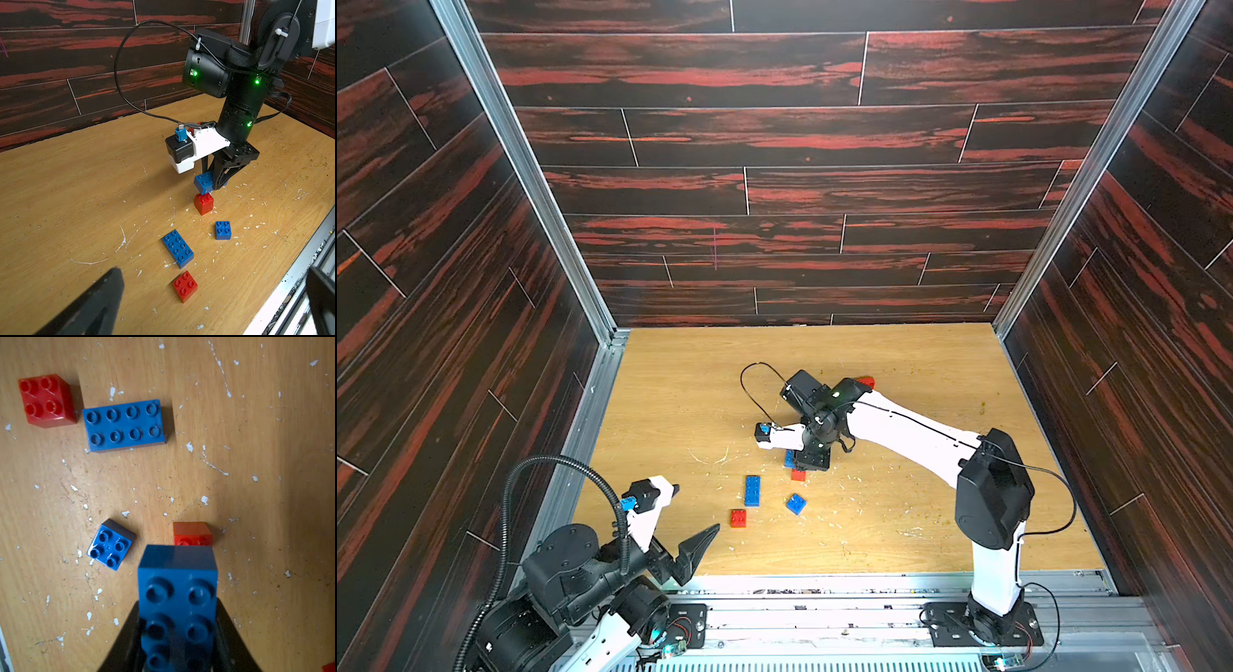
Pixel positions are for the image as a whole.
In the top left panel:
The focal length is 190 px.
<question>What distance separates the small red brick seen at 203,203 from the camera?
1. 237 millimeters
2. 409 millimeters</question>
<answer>2. 409 millimeters</answer>
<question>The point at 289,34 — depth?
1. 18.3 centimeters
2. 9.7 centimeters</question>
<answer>1. 18.3 centimeters</answer>
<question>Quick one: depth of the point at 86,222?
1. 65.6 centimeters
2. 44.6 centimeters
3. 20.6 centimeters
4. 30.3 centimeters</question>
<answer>2. 44.6 centimeters</answer>
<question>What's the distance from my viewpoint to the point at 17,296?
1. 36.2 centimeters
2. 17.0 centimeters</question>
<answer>1. 36.2 centimeters</answer>
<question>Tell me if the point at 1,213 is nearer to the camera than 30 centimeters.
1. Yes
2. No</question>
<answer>2. No</answer>
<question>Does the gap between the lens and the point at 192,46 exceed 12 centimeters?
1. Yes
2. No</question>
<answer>1. Yes</answer>
